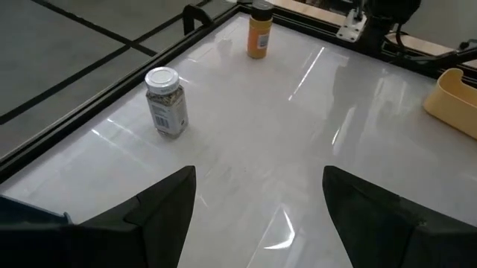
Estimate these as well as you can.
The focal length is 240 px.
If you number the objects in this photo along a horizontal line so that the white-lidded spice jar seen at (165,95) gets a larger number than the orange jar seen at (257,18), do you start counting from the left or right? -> right
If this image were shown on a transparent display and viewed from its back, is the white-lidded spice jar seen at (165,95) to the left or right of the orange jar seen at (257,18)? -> right
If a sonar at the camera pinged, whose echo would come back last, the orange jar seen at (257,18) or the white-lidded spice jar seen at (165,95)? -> the orange jar
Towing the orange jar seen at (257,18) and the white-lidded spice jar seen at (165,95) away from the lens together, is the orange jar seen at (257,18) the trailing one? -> no
